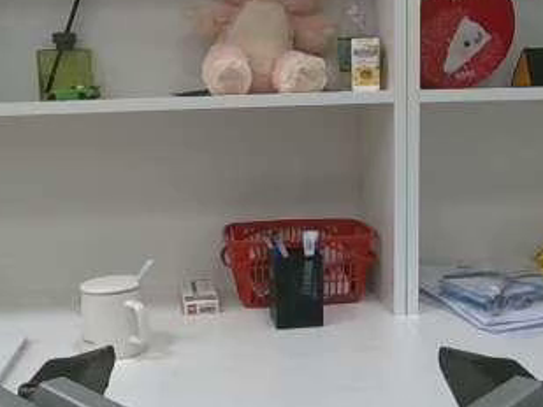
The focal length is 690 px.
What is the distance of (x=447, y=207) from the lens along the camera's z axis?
1.301 meters

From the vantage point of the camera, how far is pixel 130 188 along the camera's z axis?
1230mm

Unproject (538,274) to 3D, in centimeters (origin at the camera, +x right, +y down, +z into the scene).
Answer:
(45.0, 12.1, 117.8)

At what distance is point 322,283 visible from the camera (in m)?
1.017

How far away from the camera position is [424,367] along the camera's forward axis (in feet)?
2.861

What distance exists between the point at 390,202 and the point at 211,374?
0.394 meters

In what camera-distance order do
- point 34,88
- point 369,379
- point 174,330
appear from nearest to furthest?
point 369,379 → point 174,330 → point 34,88

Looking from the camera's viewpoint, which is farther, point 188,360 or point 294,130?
point 294,130

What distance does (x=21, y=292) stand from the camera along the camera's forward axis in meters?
1.231

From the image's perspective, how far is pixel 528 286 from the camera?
1.093 meters

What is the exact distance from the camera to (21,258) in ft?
4.028

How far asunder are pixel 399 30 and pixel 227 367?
21.14 inches

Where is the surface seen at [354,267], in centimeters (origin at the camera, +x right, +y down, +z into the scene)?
(13.2, 10.4, 112.3)

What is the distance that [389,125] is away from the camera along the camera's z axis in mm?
1058

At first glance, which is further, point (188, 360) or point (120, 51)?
point (120, 51)

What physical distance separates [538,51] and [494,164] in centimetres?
22.0

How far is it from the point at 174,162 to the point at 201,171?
0.163 feet

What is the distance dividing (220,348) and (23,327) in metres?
0.328

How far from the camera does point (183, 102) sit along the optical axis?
97.8 centimetres

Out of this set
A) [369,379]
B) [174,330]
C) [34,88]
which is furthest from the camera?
[34,88]

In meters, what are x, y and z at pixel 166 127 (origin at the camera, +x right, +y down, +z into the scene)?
(-0.189, -0.136, 1.222)

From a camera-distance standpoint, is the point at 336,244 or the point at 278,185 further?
the point at 278,185

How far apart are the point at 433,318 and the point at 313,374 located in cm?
27.7
